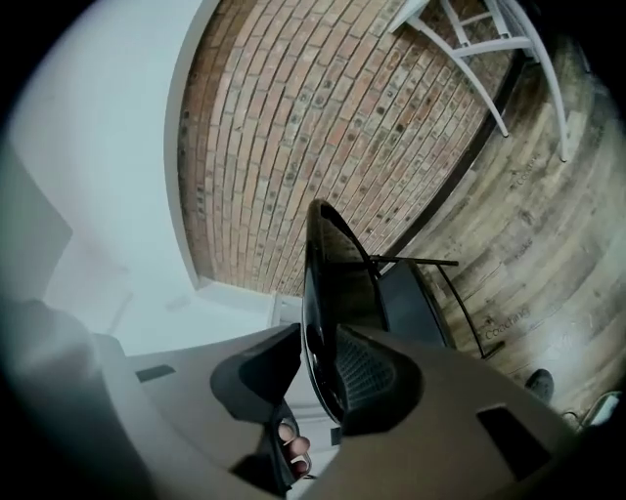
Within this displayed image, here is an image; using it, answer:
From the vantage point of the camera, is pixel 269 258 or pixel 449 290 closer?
pixel 449 290

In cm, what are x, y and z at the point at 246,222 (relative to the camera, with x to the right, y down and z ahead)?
(-39.4, -17.4, 77.5)

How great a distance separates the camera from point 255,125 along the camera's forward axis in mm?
461

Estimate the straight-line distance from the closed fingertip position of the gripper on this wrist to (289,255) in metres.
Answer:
0.868

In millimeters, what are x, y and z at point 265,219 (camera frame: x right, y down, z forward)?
(-280, -184, 767)

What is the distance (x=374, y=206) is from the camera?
2.377 ft

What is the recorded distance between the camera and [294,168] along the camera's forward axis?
1.950 feet

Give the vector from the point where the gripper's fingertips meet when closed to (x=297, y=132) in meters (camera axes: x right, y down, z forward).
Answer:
(-0.070, -0.540, 0.386)

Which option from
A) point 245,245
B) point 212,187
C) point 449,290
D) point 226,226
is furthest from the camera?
point 245,245

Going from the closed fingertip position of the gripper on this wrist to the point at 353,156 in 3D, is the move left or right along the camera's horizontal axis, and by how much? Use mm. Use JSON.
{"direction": "right", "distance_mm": 166}

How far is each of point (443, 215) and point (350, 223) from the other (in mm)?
542

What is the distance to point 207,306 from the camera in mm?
1016

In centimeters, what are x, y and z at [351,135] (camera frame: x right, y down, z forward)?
(14.2, -48.3, 49.9)

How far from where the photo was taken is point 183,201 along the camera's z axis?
0.652 metres

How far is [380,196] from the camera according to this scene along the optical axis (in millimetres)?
688

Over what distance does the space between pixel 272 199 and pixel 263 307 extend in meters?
0.934

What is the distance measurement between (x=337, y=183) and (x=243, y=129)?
1.573 feet

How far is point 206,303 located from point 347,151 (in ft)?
4.698

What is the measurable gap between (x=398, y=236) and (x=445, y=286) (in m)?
0.410

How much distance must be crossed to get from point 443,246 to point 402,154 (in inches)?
20.01

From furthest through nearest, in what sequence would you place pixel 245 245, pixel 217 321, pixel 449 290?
pixel 217 321 > pixel 245 245 > pixel 449 290

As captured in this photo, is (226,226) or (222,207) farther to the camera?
(226,226)

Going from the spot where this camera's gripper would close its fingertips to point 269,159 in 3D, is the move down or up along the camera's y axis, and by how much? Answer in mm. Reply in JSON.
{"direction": "up", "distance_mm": 461}

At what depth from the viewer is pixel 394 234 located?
0.852 metres

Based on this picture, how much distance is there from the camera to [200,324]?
35.79 inches

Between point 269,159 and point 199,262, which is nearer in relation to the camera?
point 269,159

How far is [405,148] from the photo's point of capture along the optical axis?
1.707 feet
